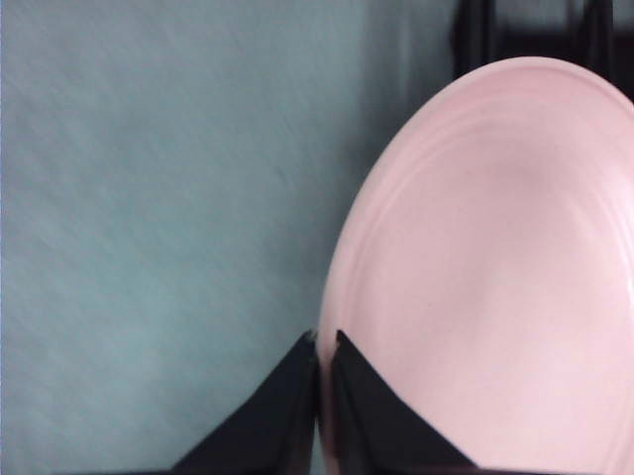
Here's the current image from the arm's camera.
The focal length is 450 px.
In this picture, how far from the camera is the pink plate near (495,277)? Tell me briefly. The pink plate near (495,277) lies at roughly 18.6 centimeters from the camera.
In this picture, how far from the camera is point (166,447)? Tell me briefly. Point (166,447) lies at roughly 32.7 centimeters from the camera.
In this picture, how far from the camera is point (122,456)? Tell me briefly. Point (122,456) lies at roughly 32.9 centimeters from the camera.
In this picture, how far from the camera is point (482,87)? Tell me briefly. Point (482,87) lies at roughly 17.4 centimeters from the camera.
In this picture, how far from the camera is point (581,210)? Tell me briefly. Point (581,210) lies at roughly 20.1 centimeters from the camera.
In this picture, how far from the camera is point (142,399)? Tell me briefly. Point (142,399) lies at roughly 33.6 centimeters from the camera.
